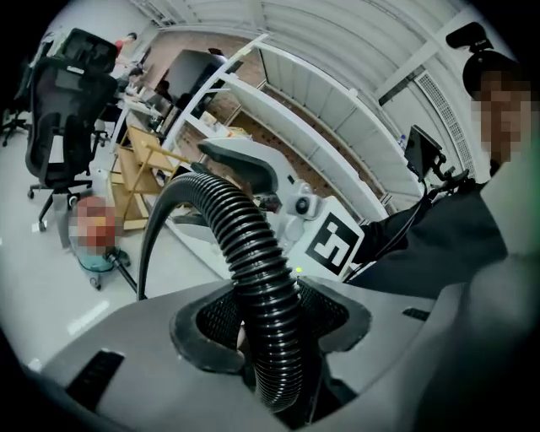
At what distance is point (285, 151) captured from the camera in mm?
1346

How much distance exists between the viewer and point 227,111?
1.292 metres

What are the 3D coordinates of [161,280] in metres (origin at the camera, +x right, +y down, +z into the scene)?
(-0.842, 0.500, 0.738)

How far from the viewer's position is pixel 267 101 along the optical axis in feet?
2.241

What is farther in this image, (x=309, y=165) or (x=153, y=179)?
(x=309, y=165)

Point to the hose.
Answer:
(245,245)

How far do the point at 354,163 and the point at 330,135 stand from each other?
1.390 ft

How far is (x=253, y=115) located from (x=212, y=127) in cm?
57.0

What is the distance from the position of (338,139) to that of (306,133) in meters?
0.755

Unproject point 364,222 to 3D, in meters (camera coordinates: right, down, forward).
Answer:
(1.120, 0.078, 1.320)

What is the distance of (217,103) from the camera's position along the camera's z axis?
1269mm

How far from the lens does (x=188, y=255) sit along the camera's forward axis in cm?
109.7

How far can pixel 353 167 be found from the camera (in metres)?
1.268

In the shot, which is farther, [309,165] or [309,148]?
[309,165]

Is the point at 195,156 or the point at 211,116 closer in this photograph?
the point at 211,116

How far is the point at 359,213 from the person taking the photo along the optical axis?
1.338 meters

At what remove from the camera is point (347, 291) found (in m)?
0.070

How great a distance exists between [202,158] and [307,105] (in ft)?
4.452
